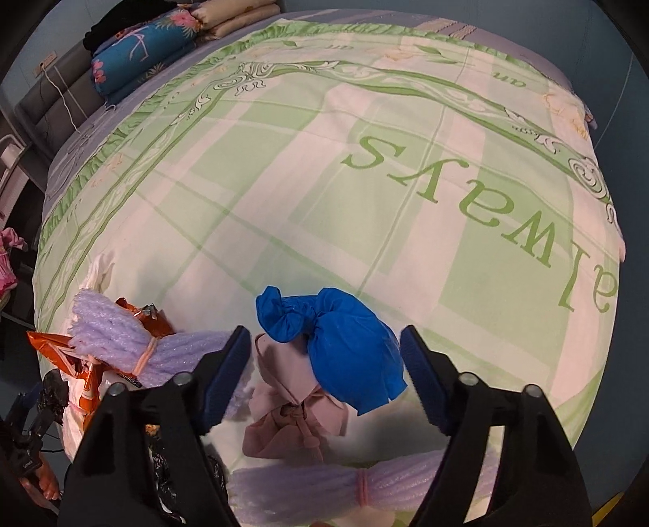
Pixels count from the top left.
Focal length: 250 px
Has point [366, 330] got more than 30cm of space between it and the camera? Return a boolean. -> false
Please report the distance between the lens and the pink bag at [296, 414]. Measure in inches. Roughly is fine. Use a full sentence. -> The estimated depth of the pink bag at [296, 414] from the camera is 5in.
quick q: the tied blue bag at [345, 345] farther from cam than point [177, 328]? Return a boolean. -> false
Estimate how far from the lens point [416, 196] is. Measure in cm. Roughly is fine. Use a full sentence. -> Seen from the camera, point [416, 196] lies at a depth of 20cm.
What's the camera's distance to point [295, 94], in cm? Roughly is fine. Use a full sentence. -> Point [295, 94] lies at roughly 30cm from the camera.
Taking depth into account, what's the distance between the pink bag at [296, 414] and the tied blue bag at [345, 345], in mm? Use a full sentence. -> A string stretched from the pink bag at [296, 414] to the tied blue bag at [345, 345] would measure 60mm.
